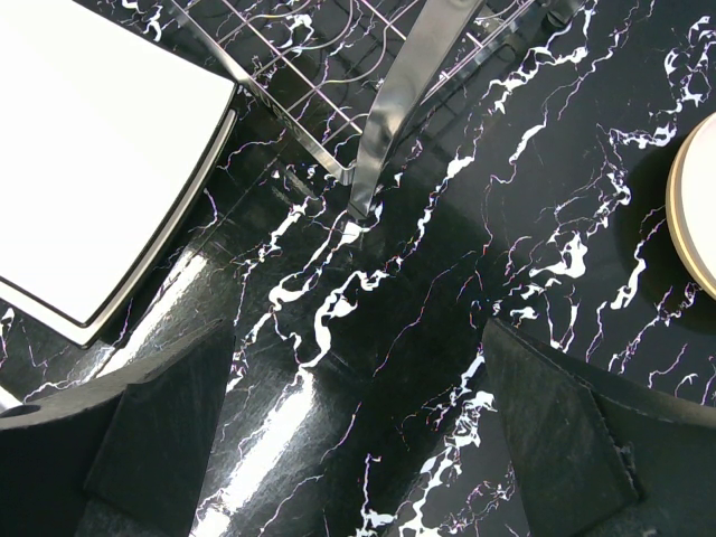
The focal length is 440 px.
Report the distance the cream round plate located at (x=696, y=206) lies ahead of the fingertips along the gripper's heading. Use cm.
Something like 18.6 cm.
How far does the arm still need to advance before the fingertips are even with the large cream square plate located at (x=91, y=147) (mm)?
205 mm in the pointing direction.
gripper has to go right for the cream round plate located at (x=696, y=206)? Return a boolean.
true
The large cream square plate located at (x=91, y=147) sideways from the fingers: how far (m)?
It comes to 0.203 m to the left.
